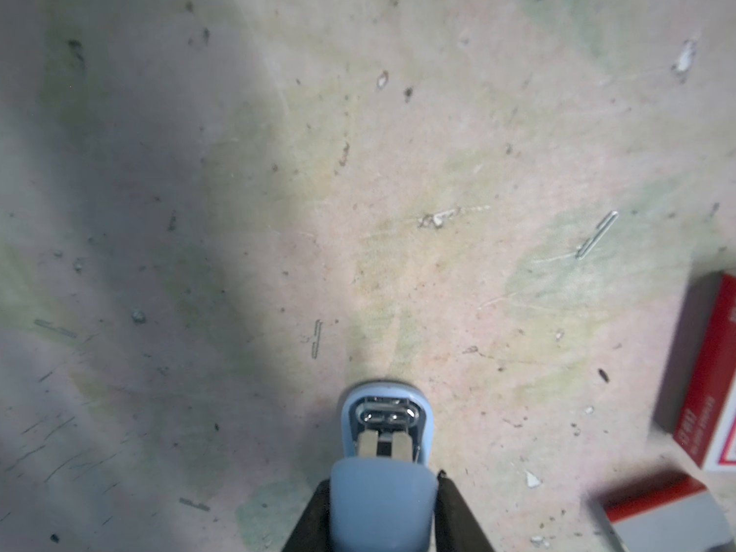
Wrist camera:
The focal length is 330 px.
<question>What is the depth value of the spot at pixel x=600, y=298? Use millimeters. Answer in a sentence.</question>
<answer>The spot at pixel x=600, y=298 has a depth from the camera of 84 millimeters.</answer>
<question>The spot at pixel x=26, y=484 is how far from the camera? Use millimeters. Answer in a sentence.</question>
<answer>From the lens, the spot at pixel x=26, y=484 is about 131 millimeters away.</answer>
<question>The spot at pixel x=711, y=197 is how far from the camera? Use millimeters. Answer in a sentence.</question>
<answer>The spot at pixel x=711, y=197 has a depth from the camera of 74 millimeters.</answer>
<question>Which one is deeper in the image, the spot at pixel x=7, y=125 or the spot at pixel x=236, y=484? Answer in a sentence.</question>
<answer>In terms of distance to the camera, between the spot at pixel x=236, y=484 and the spot at pixel x=7, y=125 the larger belongs to the spot at pixel x=236, y=484.</answer>
<question>I'd like the distance from the camera to the spot at pixel x=385, y=395. Use millimeters. Answer in a sentence.</question>
<answer>The spot at pixel x=385, y=395 is at a depth of 97 millimeters.</answer>
